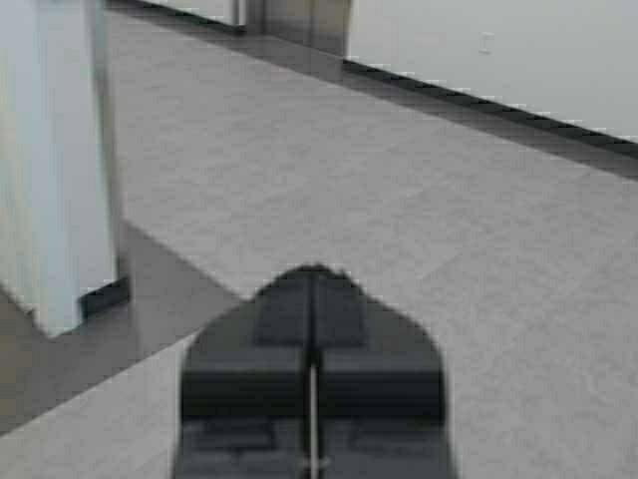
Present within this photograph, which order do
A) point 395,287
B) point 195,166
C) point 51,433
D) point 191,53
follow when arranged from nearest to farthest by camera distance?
point 51,433 < point 395,287 < point 195,166 < point 191,53

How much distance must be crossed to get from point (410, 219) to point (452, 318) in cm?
65.8

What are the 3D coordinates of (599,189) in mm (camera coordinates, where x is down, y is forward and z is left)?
(-312, 2964, -1258)

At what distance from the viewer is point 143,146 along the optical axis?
3.085m

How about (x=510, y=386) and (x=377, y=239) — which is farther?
(x=377, y=239)

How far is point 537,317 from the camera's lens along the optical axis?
2.080 m

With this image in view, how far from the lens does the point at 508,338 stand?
1.976 m

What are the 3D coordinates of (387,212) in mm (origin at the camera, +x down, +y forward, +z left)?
(-186, 2648, -269)

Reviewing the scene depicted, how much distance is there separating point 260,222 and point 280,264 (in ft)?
1.048

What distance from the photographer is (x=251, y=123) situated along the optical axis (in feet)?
11.217

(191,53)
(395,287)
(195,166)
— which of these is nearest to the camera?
(395,287)

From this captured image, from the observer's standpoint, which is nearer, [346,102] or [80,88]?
[80,88]

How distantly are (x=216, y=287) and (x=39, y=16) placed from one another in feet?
3.108

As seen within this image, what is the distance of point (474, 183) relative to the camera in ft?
9.656

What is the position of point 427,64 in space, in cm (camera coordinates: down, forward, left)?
(-116.1, 394.0, -63.9)

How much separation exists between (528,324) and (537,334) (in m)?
0.052

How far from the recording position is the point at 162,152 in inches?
119.76

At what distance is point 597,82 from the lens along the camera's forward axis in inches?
131.58

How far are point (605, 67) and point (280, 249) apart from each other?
2052 mm

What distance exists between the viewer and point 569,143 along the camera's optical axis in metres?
3.461

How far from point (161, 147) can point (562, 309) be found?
1.929 m

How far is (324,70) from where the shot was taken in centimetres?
432.7

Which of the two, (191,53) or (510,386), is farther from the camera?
(191,53)
